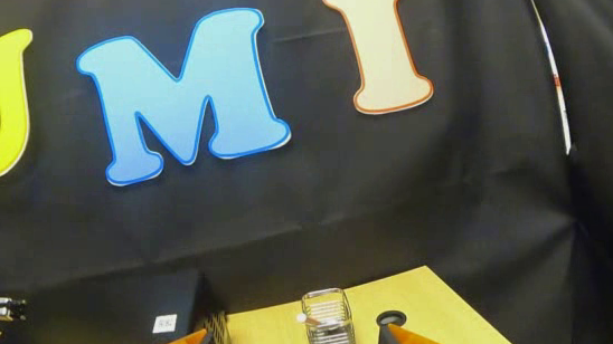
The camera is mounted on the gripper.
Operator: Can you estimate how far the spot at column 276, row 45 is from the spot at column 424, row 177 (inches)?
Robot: 16.1
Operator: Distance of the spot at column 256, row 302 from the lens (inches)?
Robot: 27.0
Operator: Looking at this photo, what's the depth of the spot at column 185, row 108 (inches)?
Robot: 23.2
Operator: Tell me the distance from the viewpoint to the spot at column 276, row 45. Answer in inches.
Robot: 24.0
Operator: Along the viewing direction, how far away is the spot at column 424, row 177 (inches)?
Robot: 27.9
